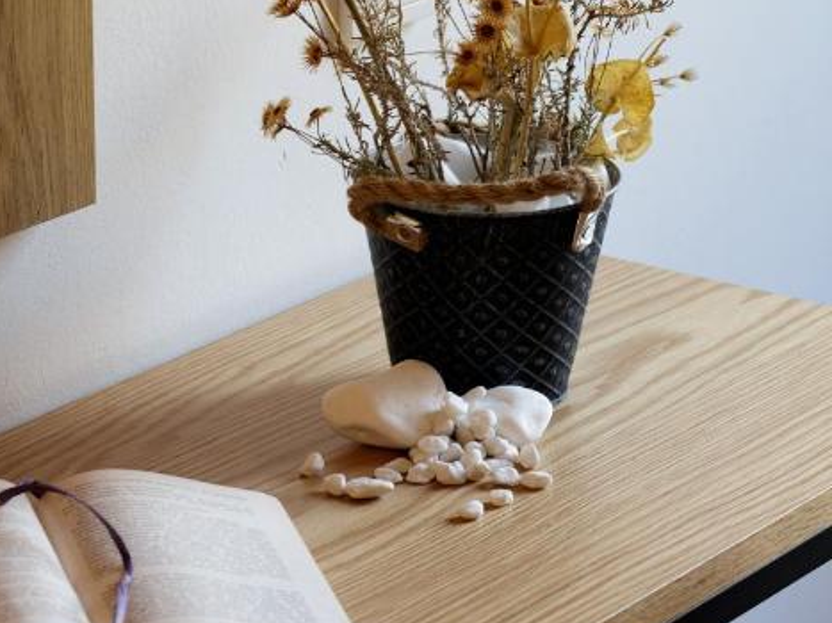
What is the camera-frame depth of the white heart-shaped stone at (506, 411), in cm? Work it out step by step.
Edges: (468, 392), (540, 441)
Real size across the view ≈ 4.8 cm
Size in pixels = √((540 - 468)² + (441 - 392)²) = 87 px
Focal length ≈ 3590 px
Depth = focal length · real size / size in pixels = 3590 · 4.8 / 87 = 198.1 cm
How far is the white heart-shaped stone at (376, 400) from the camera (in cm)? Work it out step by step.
Edges: (321, 404), (446, 404)
Real size across the view ≈ 6.8 cm
Size in pixels = 446 - 321 = 125 px
Depth = focal length · real size / size in pixels = 3590 · 6.8 / 125 = 195.3 cm
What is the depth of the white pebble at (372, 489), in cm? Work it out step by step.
Edges: (345, 489), (392, 489)
Real size across the view ≈ 2.5 cm
Size in pixels = 392 - 345 = 47 px
Depth = focal length · real size / size in pixels = 3590 · 2.5 / 47 = 191.0 cm
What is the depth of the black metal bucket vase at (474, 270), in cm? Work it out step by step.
Edges: (362, 223), (607, 223)
Real size across the view ≈ 13.4 cm
Size in pixels = 607 - 362 = 245 px
Depth = focal length · real size / size in pixels = 3590 · 13.4 / 245 = 196.4 cm
